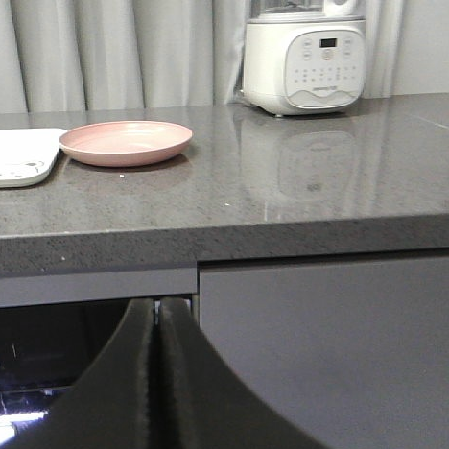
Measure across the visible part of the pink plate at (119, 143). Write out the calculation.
True size ≈ 19.1 cm
Edge pixels: (60, 143), (187, 143)
Size in the image = 187 - 60 = 127 px
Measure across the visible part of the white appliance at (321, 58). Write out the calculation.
True size ≈ 21.8 cm
Edge pixels: (245, 58), (365, 58)
Size in the image = 365 - 245 = 120 px
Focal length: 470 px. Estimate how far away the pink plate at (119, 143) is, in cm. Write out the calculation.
Depth = focal length × true size / size in the image = 470 × 19.1 / 127 = 70.7 cm
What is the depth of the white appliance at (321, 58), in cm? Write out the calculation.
Depth = focal length × true size / size in the image = 470 × 21.8 / 120 = 85.4 cm
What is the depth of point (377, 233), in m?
0.485
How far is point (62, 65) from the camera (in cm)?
100.7
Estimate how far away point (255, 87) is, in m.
0.922
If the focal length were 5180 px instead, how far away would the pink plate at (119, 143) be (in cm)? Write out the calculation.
Depth = focal length × true size / size in the image = 5180 × 19.1 / 127 = 779.0 cm
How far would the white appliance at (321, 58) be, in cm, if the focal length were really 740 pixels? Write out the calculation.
Depth = focal length × true size / size in the image = 740 × 21.8 / 120 = 134.4 cm
